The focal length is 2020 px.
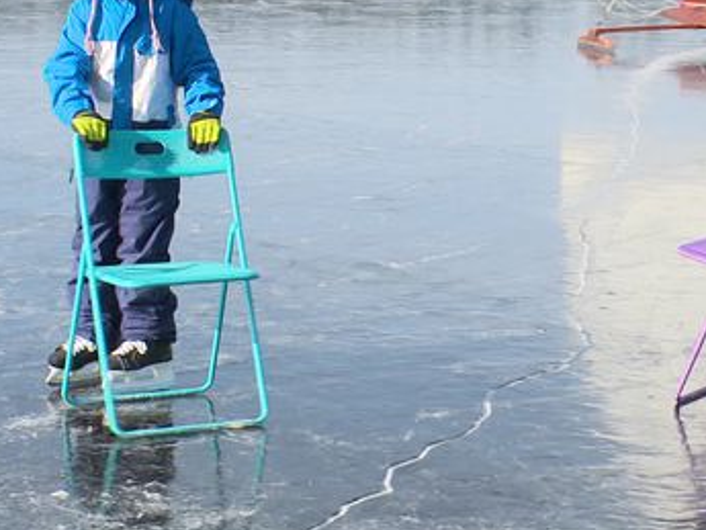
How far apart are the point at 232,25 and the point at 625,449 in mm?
13218

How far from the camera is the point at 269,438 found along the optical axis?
589 cm

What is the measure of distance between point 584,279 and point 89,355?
2368mm

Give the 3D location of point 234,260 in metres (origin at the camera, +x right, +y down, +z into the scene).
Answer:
(-0.49, -0.02, 8.28)

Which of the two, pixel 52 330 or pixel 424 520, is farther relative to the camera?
pixel 52 330

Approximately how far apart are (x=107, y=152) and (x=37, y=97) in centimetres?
740

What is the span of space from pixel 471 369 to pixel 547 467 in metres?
1.11

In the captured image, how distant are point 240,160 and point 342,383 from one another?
4635 mm

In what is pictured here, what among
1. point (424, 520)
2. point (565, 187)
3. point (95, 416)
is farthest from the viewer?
point (565, 187)

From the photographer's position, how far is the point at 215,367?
21.4ft

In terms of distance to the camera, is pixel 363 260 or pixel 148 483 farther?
pixel 363 260

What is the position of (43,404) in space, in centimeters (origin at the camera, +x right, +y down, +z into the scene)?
(-94, 43, 622)

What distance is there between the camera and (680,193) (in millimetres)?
10010

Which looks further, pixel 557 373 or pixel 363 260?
pixel 363 260

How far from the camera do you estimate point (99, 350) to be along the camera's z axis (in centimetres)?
599

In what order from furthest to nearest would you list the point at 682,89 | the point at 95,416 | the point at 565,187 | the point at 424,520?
1. the point at 682,89
2. the point at 565,187
3. the point at 95,416
4. the point at 424,520

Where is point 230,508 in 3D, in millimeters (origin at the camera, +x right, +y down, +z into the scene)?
(-316, 628, 5233)

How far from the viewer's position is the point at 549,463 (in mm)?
5631

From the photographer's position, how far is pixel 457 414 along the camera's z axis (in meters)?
6.13

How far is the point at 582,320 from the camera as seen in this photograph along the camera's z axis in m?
7.37

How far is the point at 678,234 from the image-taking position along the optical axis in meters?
8.96

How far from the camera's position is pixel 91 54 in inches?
245

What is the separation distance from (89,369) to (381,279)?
1721 millimetres
